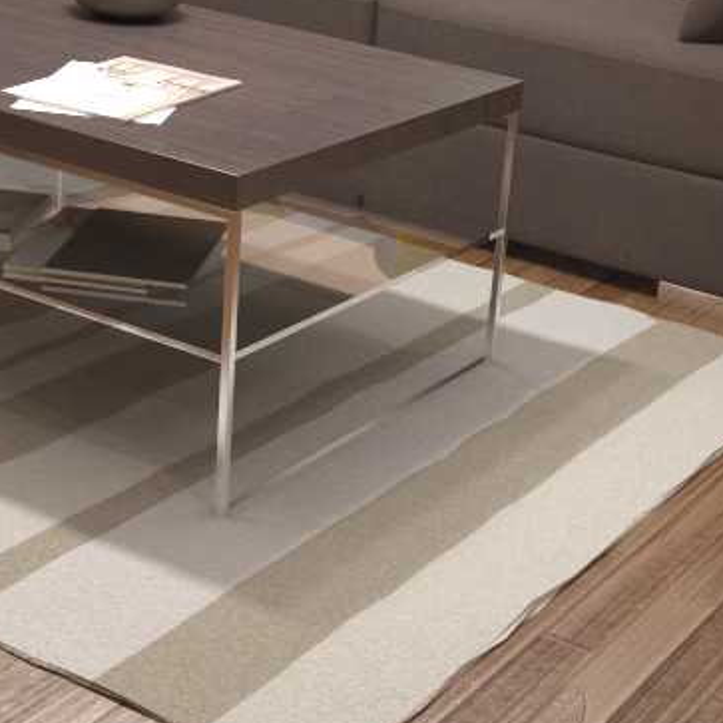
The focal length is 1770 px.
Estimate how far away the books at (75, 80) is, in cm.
289.6
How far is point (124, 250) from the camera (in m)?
3.016
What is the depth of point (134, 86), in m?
2.898
